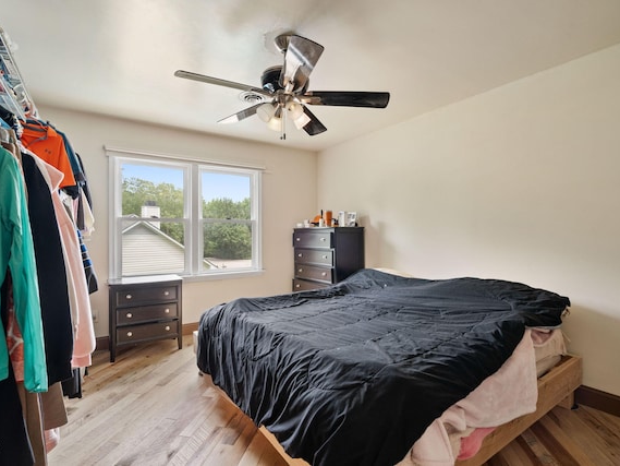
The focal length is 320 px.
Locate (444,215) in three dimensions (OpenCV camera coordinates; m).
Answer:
(1.32, -0.17, 3.15)

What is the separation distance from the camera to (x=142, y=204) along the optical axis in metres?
3.60

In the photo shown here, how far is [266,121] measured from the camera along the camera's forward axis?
2152 mm

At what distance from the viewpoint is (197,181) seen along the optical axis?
386 centimetres

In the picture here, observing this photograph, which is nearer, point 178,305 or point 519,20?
point 519,20

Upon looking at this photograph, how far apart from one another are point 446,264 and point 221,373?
2.26 m

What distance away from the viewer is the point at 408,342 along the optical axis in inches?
63.8

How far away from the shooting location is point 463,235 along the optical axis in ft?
9.79

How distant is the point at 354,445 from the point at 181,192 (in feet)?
11.3

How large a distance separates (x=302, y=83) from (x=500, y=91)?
1.86m

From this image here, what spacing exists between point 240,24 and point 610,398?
11.0 feet

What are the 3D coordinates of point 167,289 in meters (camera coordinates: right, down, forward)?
(-1.45, 0.58, 3.25)

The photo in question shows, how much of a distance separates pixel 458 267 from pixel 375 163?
61.7 inches

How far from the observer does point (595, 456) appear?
5.65 feet

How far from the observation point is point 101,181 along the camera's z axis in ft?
10.8

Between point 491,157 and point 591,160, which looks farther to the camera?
point 491,157

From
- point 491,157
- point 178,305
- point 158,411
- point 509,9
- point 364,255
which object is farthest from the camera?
point 364,255

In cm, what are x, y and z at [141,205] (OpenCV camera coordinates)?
(-190, -31, 359)

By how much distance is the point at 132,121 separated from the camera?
3.43m

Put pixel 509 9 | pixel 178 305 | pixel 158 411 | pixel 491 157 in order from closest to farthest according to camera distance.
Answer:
pixel 509 9
pixel 158 411
pixel 491 157
pixel 178 305

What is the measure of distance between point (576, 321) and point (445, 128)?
6.37ft

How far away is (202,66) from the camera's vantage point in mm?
2309

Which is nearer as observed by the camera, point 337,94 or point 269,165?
point 337,94
